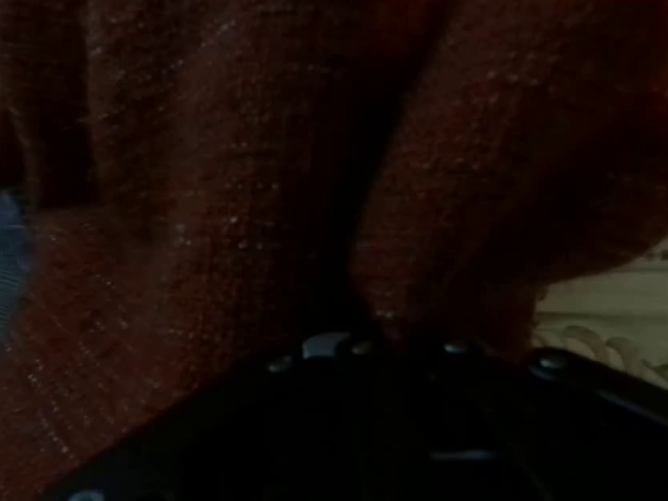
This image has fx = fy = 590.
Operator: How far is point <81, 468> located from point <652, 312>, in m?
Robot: It comes to 0.228 m.
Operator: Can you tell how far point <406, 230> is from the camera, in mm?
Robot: 126 mm or so.
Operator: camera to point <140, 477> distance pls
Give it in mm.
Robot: It's roughly 87 mm from the lens.
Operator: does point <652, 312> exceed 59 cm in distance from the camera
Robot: No.
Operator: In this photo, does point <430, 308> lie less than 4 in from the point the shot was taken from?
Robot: No.
